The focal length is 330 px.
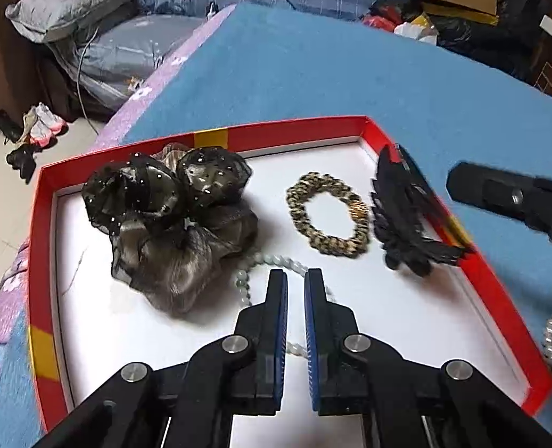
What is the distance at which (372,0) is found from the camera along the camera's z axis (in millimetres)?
1147

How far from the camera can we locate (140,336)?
158 mm

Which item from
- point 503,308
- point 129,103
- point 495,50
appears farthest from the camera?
point 495,50

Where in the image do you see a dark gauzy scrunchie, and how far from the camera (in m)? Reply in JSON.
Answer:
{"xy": [172, 222], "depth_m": 0.154}

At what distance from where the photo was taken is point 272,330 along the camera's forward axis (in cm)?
9.1

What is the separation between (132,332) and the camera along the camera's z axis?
0.158m

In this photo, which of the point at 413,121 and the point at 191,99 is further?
the point at 413,121

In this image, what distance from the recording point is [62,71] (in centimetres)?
113.6

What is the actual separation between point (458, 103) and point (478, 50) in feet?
3.096

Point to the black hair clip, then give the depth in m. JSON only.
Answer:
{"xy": [406, 211], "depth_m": 0.192}

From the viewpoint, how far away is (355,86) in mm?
349

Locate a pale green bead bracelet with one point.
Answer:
(244, 271)

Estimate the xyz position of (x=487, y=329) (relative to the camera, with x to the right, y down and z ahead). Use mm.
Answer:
(145, 78, 185)

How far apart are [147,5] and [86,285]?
65.91 inches

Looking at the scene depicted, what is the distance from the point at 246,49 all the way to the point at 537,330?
43.5 cm

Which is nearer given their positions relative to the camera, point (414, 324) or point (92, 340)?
point (92, 340)

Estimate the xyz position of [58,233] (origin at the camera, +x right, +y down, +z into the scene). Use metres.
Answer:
(-0.146, 0.010, 0.185)

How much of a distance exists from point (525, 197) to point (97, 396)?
13.9cm

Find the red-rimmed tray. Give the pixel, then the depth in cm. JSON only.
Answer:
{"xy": [42, 222], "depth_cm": 16.9}

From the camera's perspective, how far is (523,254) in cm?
23.1

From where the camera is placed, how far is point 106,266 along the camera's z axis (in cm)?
17.9
